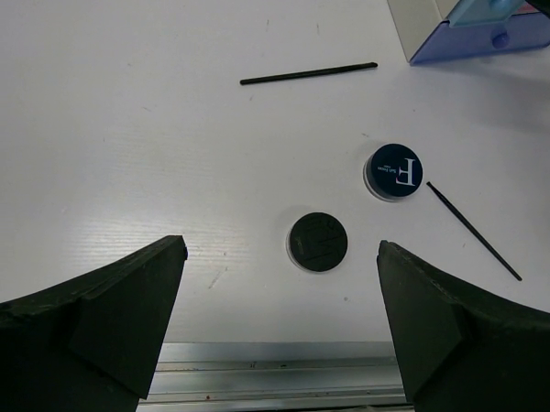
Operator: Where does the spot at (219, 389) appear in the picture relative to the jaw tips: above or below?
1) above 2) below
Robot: 2
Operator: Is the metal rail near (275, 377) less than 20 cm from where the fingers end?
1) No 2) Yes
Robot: 1
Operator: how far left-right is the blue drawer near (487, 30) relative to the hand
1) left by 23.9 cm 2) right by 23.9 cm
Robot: 2
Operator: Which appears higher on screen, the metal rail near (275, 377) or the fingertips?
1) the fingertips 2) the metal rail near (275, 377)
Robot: 1
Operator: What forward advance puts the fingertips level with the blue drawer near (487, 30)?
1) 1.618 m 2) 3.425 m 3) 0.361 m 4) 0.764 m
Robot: 3
